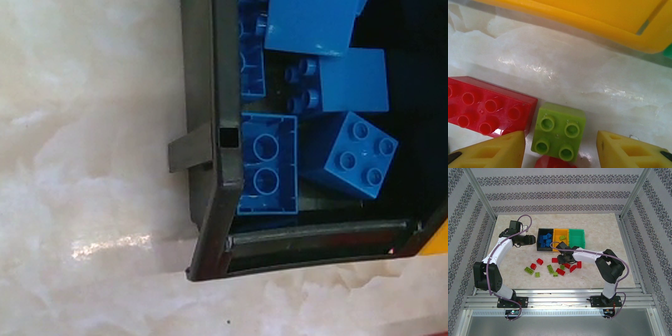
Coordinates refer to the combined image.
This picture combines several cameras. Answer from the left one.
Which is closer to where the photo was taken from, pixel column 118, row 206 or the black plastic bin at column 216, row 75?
The black plastic bin at column 216, row 75
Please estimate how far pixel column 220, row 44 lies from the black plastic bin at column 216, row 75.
About 1 cm
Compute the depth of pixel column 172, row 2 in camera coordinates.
About 25 cm
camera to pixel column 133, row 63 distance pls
About 24 cm
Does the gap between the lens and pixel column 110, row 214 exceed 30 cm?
Nope
